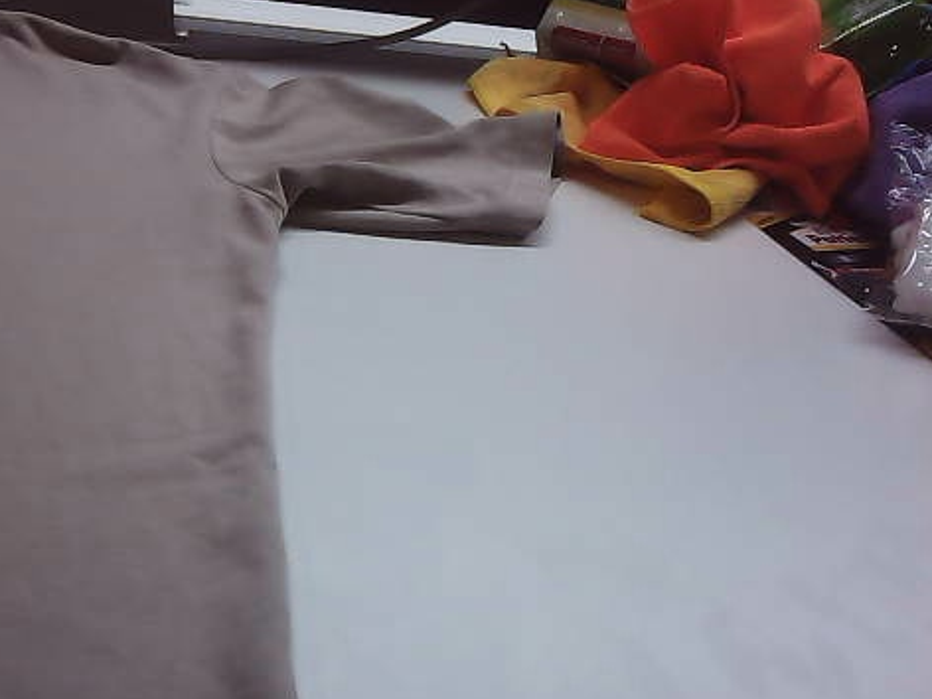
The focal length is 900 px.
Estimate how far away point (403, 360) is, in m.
0.382
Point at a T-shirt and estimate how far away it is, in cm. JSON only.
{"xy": [26, 694], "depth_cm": 23.1}
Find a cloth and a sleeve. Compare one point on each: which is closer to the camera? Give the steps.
Cloth: at (741, 93), depth ≈ 57.9 cm
Sleeve: at (320, 170), depth ≈ 47.2 cm
Depths: 47.2 < 57.9
Answer: sleeve
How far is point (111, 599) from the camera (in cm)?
25.9
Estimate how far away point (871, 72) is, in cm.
61.4
